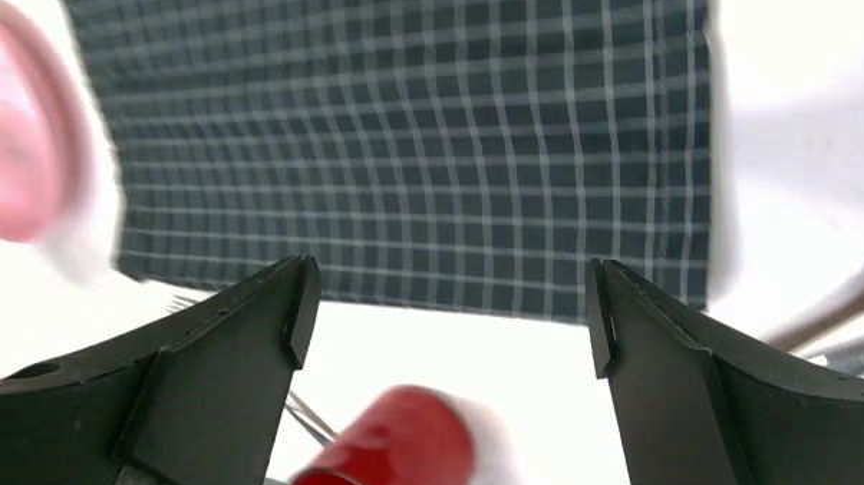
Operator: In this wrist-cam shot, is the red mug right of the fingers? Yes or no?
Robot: no
